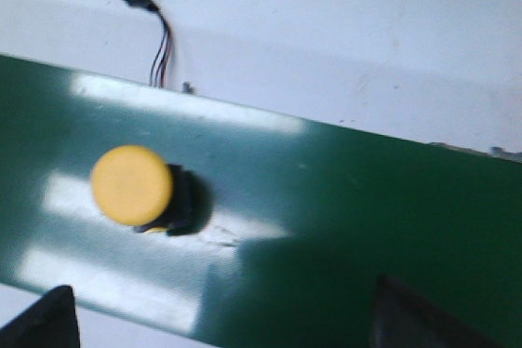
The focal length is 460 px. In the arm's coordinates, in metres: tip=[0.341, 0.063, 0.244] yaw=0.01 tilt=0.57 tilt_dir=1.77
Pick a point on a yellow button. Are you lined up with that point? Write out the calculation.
Yellow button: at (132, 179)
Spot straight below the gripper: (263, 297)
Offset right in the picture: about -0.048 m
Offset up in the picture: about 0.052 m
Picture right, in the arm's axes = (cos(yaw), sin(yaw)) = (cos(0.01), sin(0.01)) = (1.000, 0.010)
Picture up, in the arm's axes = (-sin(yaw), cos(yaw)) = (-0.010, 1.000)
Move = offset right * picture right + offset up * picture up = -0.048 * (1.000, 0.010) + 0.052 * (-0.010, 1.000) = (-0.049, 0.052) m
Goal = tip + move = (0.341, 0.063) + (-0.049, 0.052) = (0.292, 0.115) m
Distance to move = sqrt((-0.049)^2 + 0.052^2) = 0.071 m
Lined up (within 0.02 m)? 0.071 >= 0.02, so no
